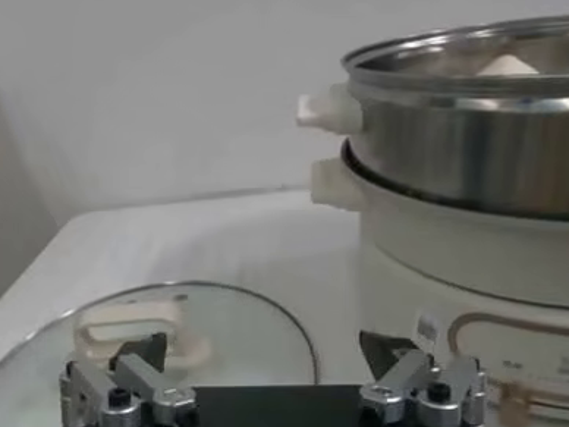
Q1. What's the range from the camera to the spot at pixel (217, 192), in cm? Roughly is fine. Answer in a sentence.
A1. The distance between the lens and the spot at pixel (217, 192) is 74 cm.

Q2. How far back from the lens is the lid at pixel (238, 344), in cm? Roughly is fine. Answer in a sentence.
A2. Relative to the camera, the lid at pixel (238, 344) sits at a depth of 41 cm.

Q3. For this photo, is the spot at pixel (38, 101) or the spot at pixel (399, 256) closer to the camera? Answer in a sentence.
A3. Looking at the spot at pixel (38, 101) and the spot at pixel (399, 256), what sits nearer the lens is the spot at pixel (399, 256).

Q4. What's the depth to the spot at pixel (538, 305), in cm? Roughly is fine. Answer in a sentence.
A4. The camera is separated from the spot at pixel (538, 305) by 29 cm.

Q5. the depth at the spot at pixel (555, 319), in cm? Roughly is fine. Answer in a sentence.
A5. Relative to the camera, the spot at pixel (555, 319) sits at a depth of 28 cm.

